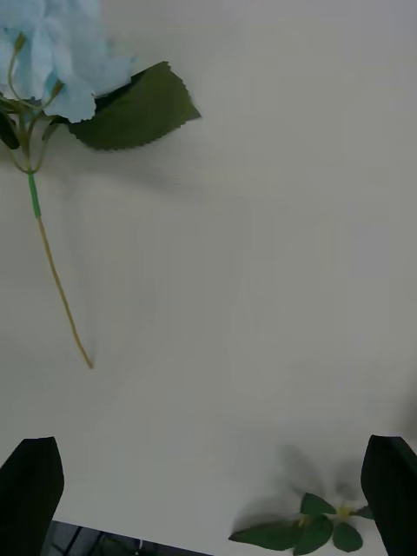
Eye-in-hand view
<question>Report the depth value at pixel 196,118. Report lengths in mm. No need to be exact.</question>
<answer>249</answer>
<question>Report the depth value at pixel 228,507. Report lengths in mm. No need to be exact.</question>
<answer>336</answer>
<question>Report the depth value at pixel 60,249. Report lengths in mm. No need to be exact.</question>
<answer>283</answer>
